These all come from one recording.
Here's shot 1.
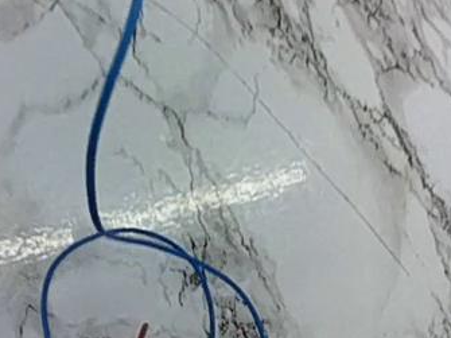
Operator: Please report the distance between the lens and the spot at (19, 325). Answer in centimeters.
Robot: The camera is 16.1 cm from the spot at (19, 325).
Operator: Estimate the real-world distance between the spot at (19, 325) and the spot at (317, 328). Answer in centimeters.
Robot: It's about 12.4 cm.
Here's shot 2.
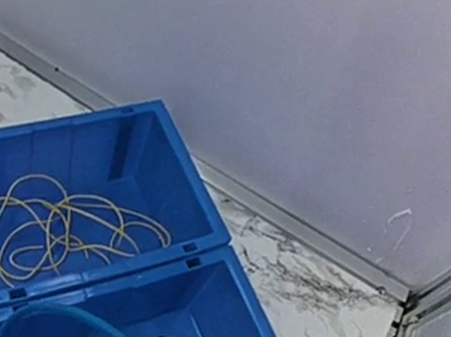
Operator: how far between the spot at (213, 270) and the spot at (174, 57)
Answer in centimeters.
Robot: My estimate is 22.4 cm.
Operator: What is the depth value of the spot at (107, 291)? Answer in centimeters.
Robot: I'd say 36.3 cm.
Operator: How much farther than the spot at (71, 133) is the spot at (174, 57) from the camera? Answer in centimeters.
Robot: About 8.0 cm further away.
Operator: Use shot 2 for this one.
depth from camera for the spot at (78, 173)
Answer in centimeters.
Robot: Approximately 49.4 cm.
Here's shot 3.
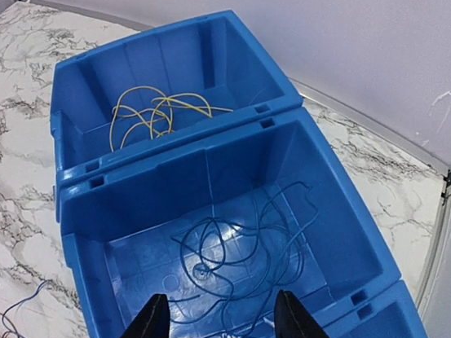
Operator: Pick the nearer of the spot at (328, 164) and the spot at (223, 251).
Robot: It's the spot at (328, 164).
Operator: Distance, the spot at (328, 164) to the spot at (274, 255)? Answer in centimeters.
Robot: I get 12.1 cm.
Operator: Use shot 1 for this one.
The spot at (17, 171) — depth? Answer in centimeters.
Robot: About 17.1 cm from the camera.
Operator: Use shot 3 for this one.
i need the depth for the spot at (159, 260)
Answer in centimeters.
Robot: Depth: 26.9 cm.
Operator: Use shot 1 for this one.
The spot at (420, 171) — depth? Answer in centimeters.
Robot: I'd estimate 22.4 cm.
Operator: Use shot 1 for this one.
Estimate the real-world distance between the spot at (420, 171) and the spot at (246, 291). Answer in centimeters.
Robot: The distance is about 10.8 cm.
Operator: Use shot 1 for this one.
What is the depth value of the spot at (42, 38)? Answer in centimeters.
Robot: I'd estimate 18.2 cm.
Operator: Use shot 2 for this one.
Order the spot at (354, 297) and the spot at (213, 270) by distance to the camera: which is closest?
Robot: Pretty sure it's the spot at (213, 270).
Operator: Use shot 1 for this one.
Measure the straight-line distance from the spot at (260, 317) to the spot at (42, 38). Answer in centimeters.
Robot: About 15.0 cm.
